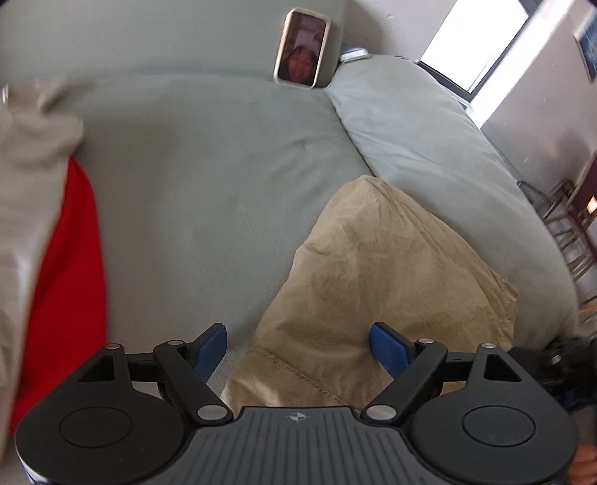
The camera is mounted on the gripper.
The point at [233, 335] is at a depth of 161 millimeters.
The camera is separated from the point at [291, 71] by 461 millimeters.
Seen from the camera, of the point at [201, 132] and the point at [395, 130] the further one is the point at [395, 130].
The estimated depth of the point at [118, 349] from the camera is 82 millimeters.
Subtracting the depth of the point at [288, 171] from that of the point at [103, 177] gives -88 millimeters.
